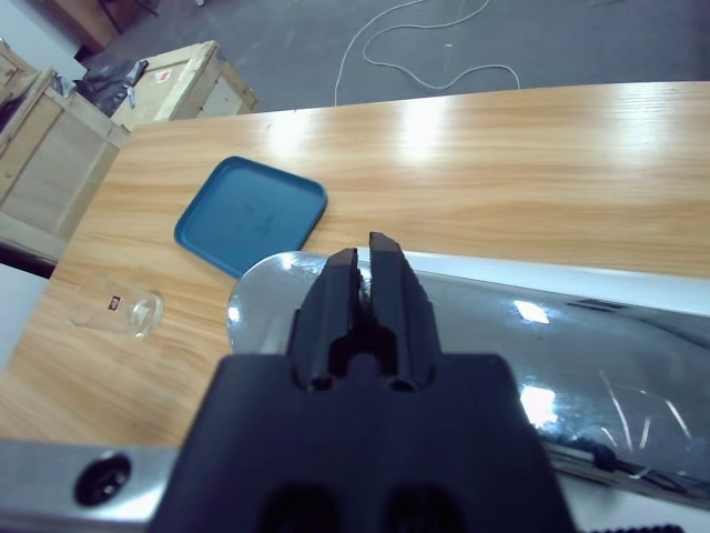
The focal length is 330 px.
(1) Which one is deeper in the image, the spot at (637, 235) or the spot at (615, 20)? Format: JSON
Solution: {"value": "spot at (615, 20)"}
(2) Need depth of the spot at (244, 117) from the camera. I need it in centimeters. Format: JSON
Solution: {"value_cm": 53.4}
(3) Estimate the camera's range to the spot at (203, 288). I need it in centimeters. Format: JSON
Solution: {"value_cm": 43.7}
